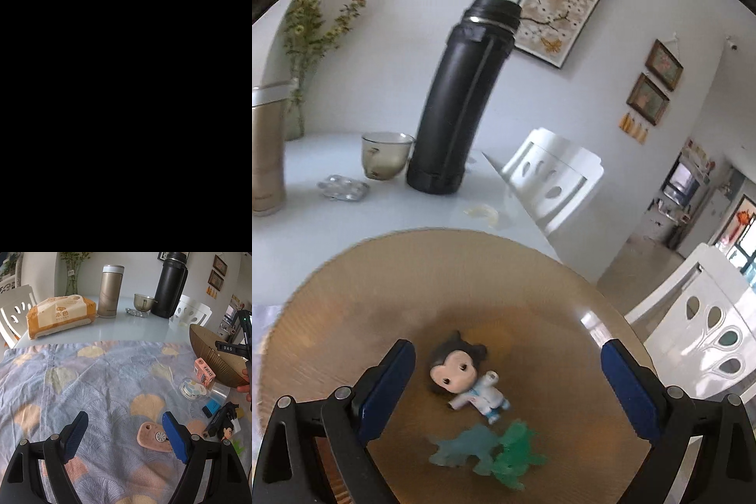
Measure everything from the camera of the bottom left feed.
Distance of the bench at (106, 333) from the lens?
Roughly 29.2 centimeters
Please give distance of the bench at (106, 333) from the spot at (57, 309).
Roughly 15.0 centimeters
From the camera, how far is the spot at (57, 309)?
Roughly 23.0 centimeters
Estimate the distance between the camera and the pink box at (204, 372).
Roughly 22.1 centimeters
